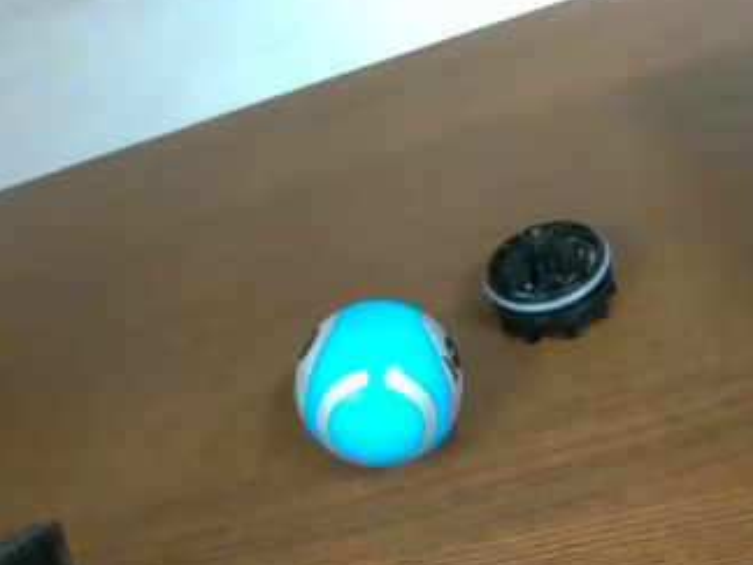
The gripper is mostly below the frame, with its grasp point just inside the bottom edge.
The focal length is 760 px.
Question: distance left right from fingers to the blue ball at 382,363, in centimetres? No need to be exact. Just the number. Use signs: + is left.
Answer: 2

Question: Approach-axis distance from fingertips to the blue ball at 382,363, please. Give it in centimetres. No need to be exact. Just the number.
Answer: 14

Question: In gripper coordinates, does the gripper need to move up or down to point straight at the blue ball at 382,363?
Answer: down

